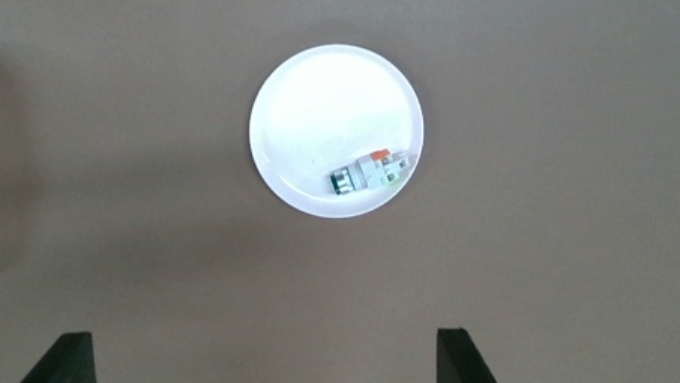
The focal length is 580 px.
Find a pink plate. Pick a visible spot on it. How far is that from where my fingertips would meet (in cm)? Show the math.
Where the fingertips would meet: at (265, 341), depth ≈ 16.4 cm
Pink plate: at (338, 122), depth ≈ 62.8 cm
Forward = object depth - fingertip depth = 62.8 - 16.4 = 46.4 cm
Right of the fingertips ≈ 4.8 cm
Down from the fingertips ≈ -6.8 cm
Distance = sqrt(forward^2 + right^2 + down^2) = sqrt(46.4^2 + 4.8^2 + (-6.8)^2) = 47.1 cm
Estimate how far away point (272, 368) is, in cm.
66.9
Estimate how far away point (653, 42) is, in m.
0.62
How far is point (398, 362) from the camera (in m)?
0.67
